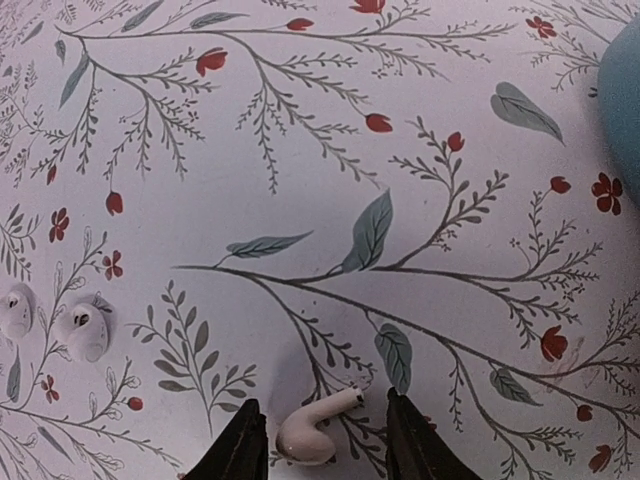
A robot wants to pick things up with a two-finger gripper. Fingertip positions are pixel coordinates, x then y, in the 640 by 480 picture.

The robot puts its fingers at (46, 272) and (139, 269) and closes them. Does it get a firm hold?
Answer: No

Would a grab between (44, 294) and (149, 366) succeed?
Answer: Yes

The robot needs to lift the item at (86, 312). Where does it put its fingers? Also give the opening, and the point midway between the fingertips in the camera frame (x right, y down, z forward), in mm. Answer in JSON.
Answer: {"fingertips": [[47, 306], [140, 363]], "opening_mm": 62, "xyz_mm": [-95, 39, 112]}

